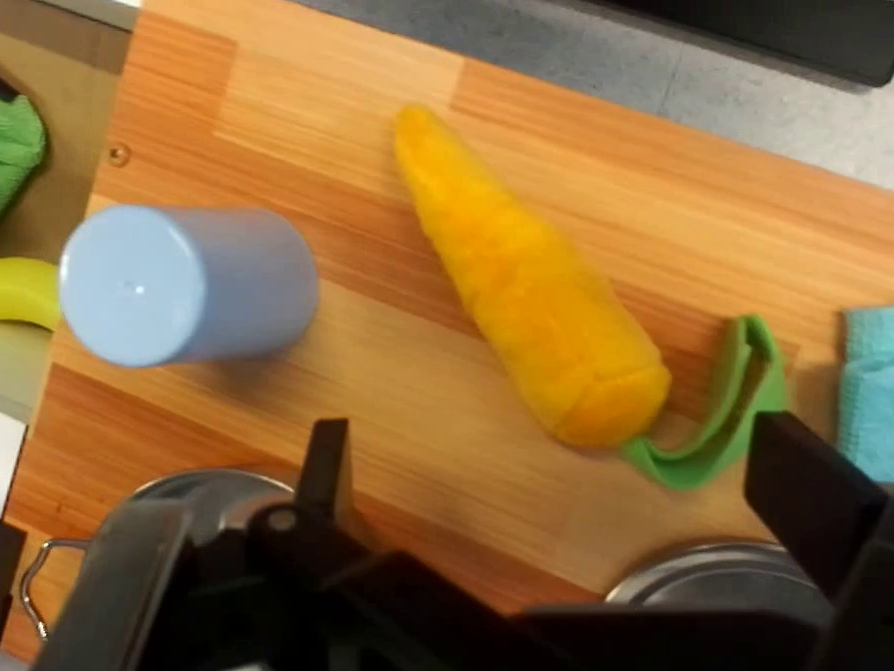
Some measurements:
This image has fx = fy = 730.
the grey-blue cup est. width (m):
0.04
the grey-blue cup longest visible dimension (m):
0.08
the orange-yellow carrot depth value (m):
0.19
3D distance between the orange-yellow carrot near [533, 299] and the grey-blue cup near [187, 284] (m):
0.09
